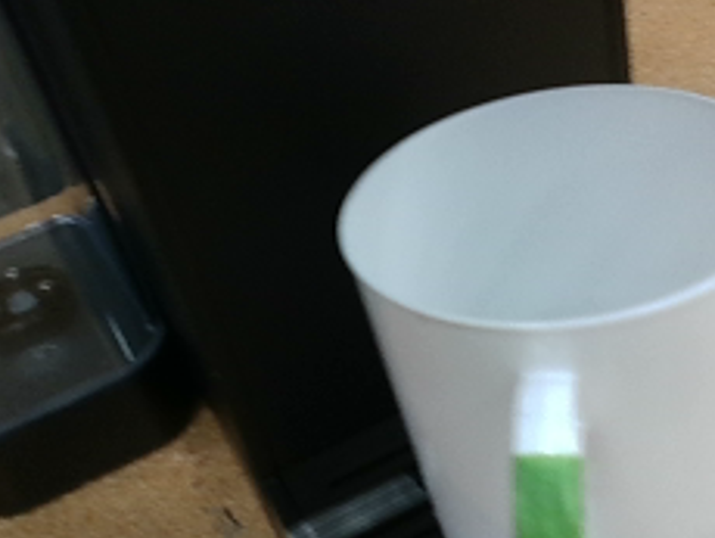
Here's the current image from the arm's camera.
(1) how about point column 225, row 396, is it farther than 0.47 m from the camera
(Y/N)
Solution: N
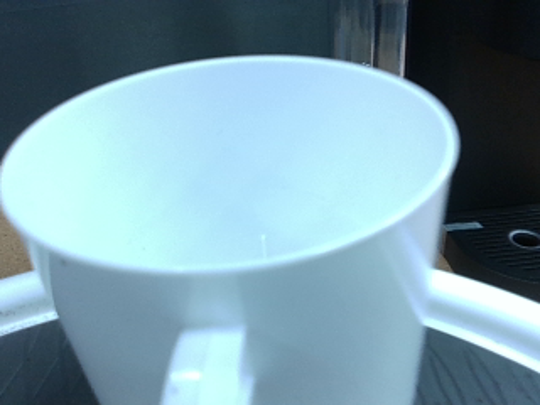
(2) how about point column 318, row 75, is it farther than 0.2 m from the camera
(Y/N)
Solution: N
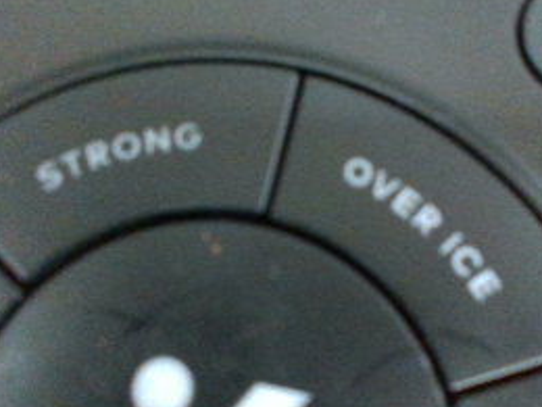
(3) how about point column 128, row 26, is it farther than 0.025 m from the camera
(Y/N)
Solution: Y
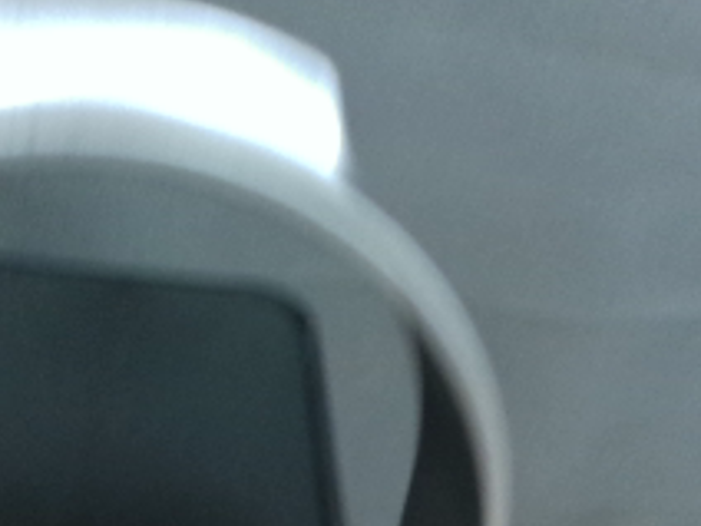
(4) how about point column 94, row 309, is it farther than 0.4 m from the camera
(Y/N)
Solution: N
